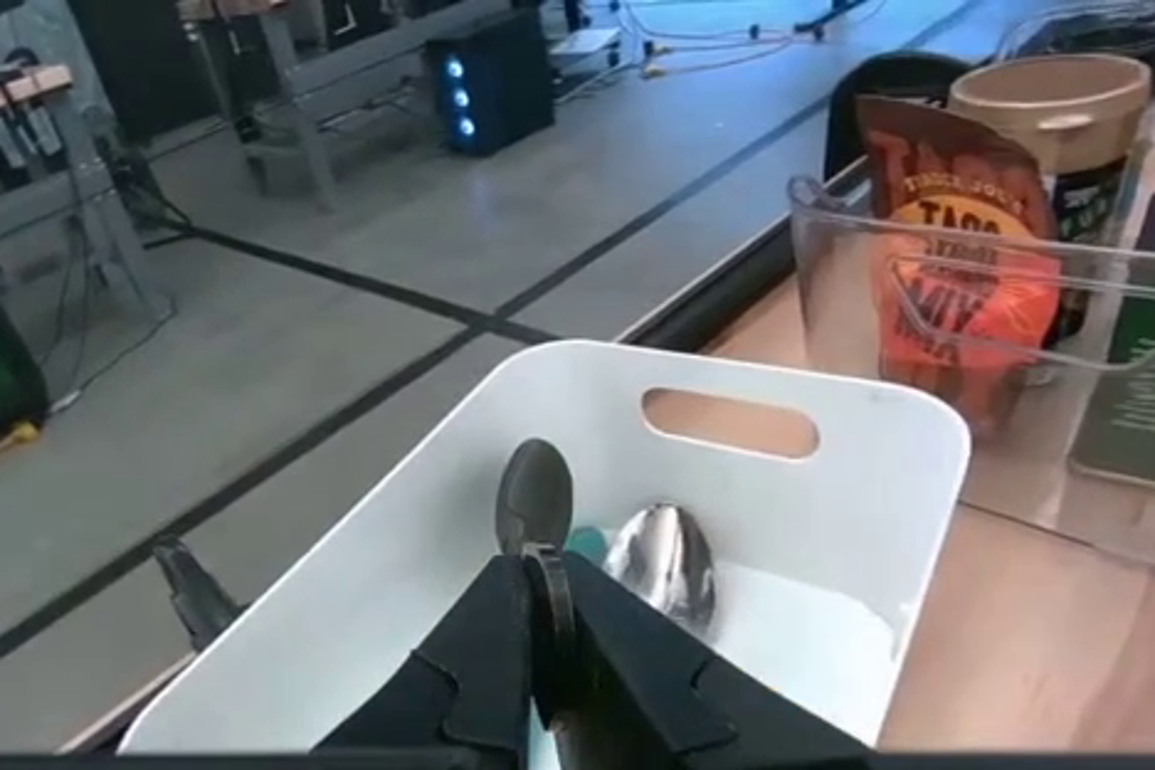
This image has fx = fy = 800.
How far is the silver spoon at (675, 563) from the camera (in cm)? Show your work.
True span ≈ 3.5 cm
Edges: (623, 529), (714, 589)
Span in pixels = √((714 - 623)² + (589 - 529)²) = 109 px
Distance = focal length × true span / span in pixels = 800 × 3.5 / 109 = 25.7 cm
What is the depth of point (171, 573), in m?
0.289
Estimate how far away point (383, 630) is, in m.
0.235
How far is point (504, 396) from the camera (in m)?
0.258
